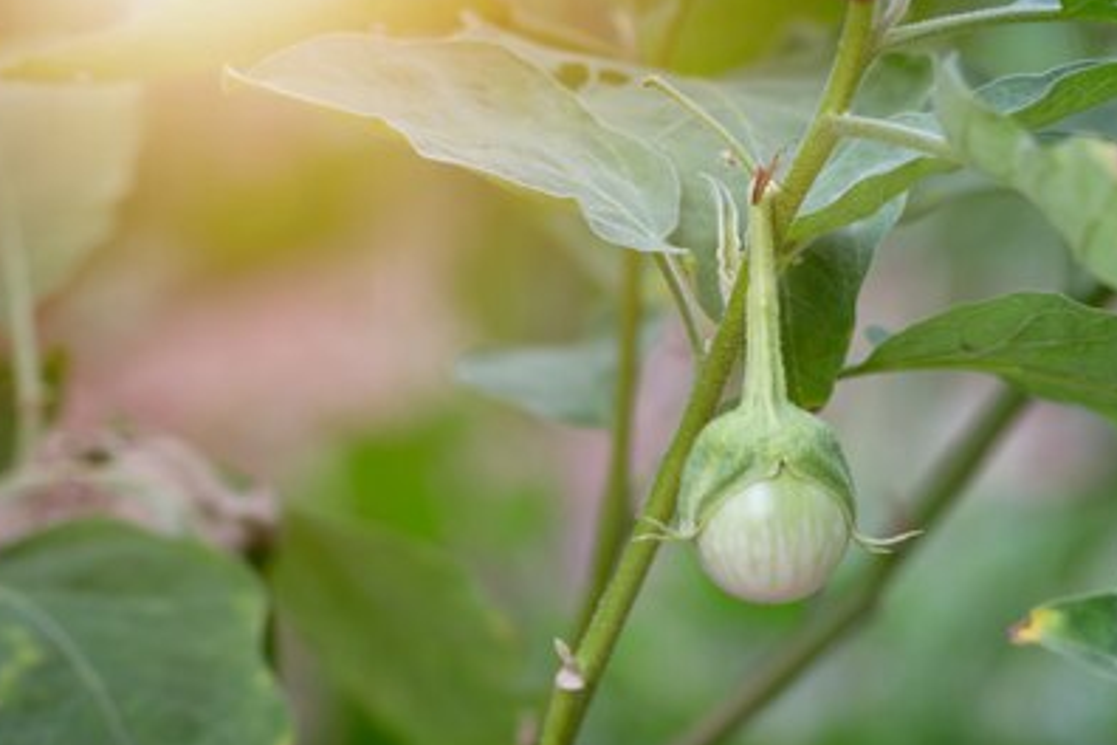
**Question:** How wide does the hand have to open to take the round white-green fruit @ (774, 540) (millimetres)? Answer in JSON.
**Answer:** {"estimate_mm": 29}

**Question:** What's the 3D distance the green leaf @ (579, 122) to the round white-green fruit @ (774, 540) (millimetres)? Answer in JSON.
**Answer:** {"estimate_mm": 98}

